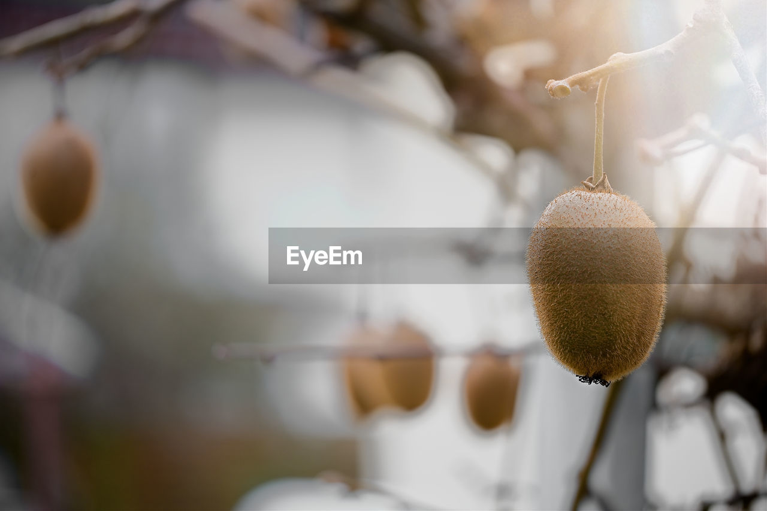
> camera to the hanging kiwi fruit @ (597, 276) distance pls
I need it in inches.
15.3
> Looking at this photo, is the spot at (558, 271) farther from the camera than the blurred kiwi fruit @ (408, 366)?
no
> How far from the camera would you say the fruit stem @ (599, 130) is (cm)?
36.4
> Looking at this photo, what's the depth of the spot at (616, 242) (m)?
0.386
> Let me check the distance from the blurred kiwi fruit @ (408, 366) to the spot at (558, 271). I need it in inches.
12.6
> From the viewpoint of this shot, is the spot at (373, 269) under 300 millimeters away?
no
